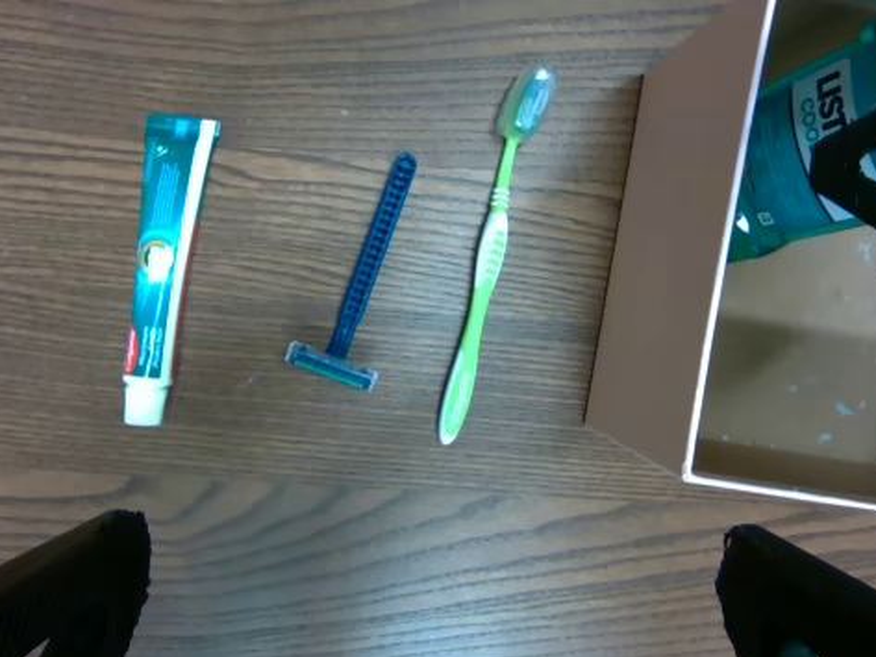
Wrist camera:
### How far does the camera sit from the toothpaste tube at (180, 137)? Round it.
0.28 metres

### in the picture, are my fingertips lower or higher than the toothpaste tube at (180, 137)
lower

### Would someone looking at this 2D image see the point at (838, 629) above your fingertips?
no

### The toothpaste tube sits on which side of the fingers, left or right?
left

